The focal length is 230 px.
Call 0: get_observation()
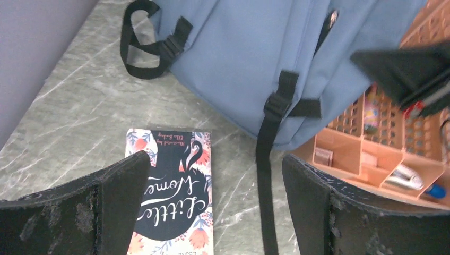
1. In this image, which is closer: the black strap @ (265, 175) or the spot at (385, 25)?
the spot at (385, 25)
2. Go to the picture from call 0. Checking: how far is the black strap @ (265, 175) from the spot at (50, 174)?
0.354 m
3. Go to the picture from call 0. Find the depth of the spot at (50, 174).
0.357 m
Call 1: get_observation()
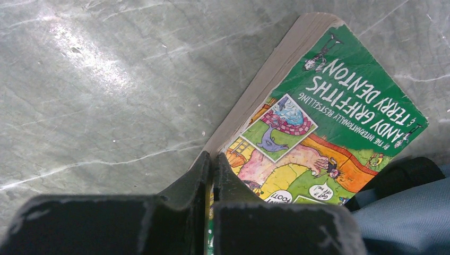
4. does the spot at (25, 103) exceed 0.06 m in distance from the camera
yep
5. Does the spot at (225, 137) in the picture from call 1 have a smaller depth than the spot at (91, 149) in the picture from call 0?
yep
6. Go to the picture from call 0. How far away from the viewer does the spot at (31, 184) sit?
0.348 m
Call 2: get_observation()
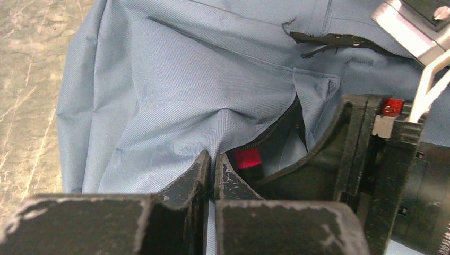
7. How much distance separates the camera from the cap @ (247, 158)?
0.161 m
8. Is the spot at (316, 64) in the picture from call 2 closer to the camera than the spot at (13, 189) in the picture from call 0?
yep
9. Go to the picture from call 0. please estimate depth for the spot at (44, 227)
0.063 m
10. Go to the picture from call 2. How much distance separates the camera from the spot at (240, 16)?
0.178 m
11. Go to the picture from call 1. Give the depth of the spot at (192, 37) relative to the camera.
0.133 m
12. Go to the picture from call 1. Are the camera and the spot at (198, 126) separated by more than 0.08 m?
yep
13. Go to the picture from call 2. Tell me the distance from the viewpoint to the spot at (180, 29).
0.190 m
